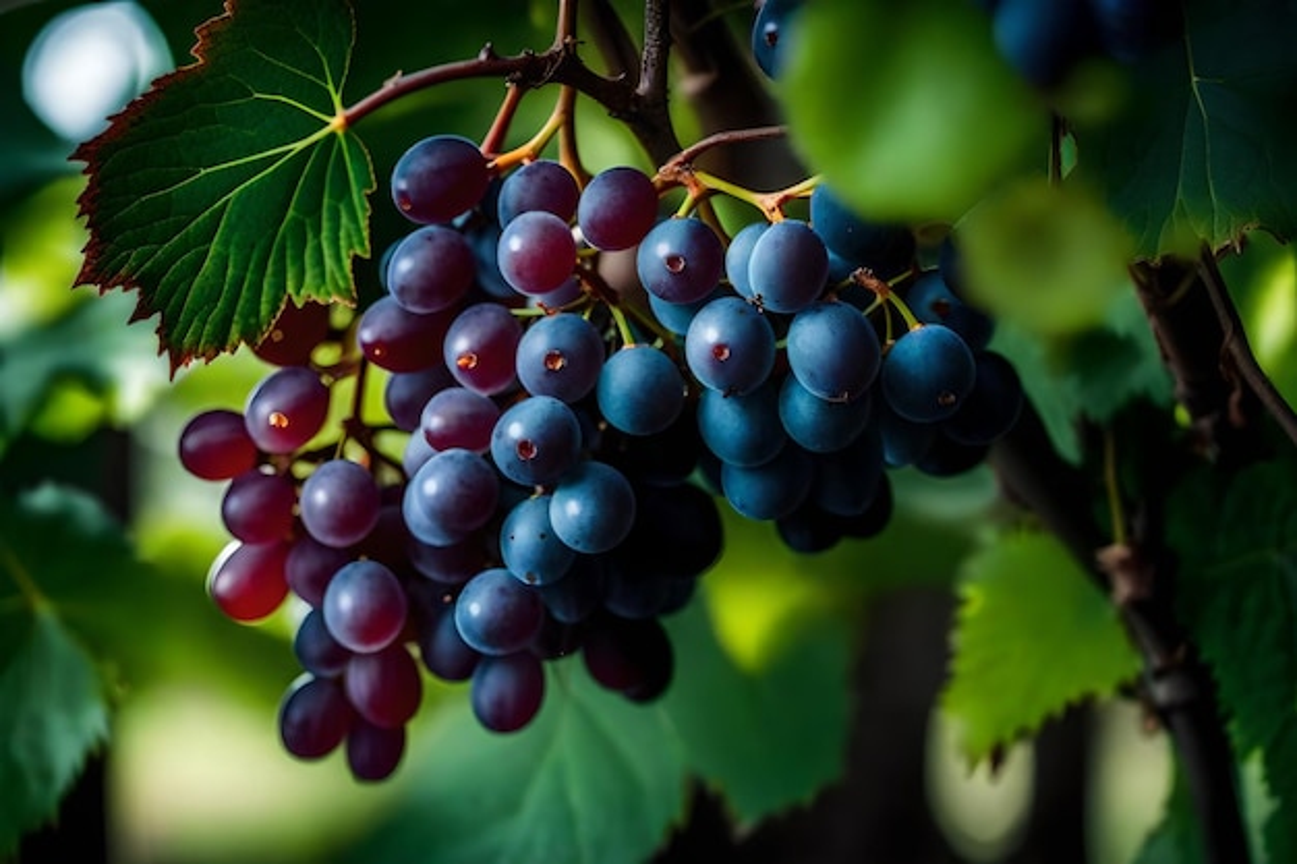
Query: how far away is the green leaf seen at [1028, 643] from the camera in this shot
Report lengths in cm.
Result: Close to 63.5 centimetres.
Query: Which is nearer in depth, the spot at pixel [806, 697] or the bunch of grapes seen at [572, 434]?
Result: It looks like the bunch of grapes seen at [572, 434] is nearer.
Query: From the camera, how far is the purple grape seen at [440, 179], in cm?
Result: About 44.1 centimetres.
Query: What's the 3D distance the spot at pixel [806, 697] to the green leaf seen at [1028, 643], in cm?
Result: It comes to 12.9 centimetres.
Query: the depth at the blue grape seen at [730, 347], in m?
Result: Maybe 0.423 metres.
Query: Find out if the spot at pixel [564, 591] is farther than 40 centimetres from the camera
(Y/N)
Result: Y
